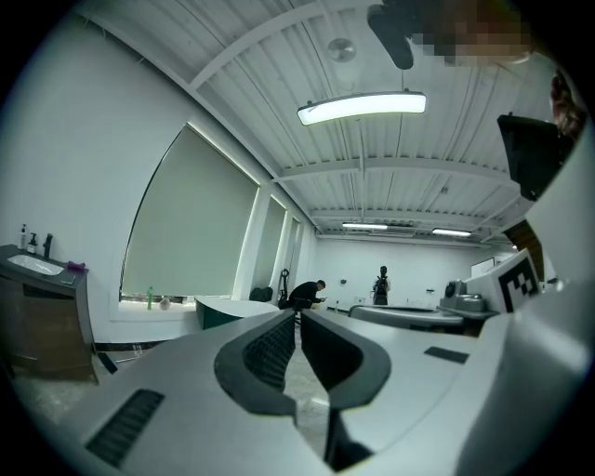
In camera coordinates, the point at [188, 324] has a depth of 1.26 metres.
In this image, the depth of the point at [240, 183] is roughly 2.14 metres.
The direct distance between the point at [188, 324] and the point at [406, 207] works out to 4.63 metres.
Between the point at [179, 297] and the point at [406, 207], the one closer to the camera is the point at [179, 297].
